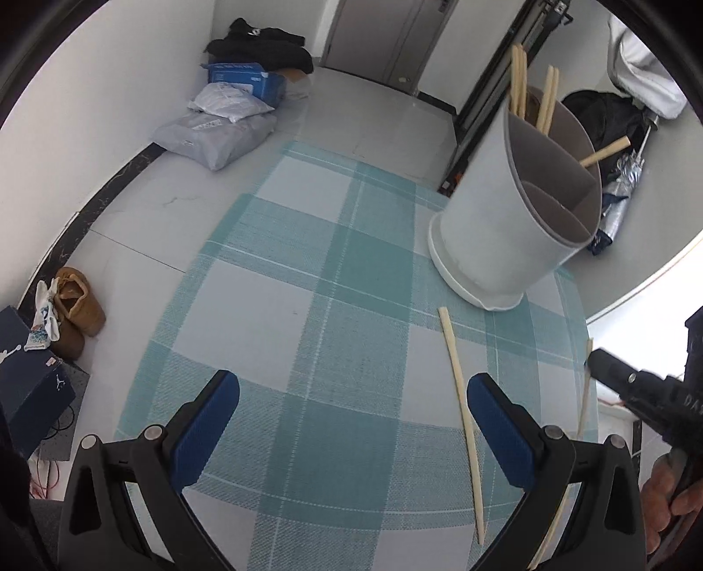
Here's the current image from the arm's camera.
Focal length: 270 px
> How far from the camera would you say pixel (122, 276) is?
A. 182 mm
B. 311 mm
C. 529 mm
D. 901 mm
C
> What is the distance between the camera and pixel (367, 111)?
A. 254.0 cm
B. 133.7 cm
B
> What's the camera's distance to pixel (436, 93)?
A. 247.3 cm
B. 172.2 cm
B
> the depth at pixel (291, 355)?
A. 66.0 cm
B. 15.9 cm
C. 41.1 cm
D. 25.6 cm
B
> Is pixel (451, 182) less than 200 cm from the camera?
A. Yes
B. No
A
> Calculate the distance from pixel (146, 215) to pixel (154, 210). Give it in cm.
2.8 cm
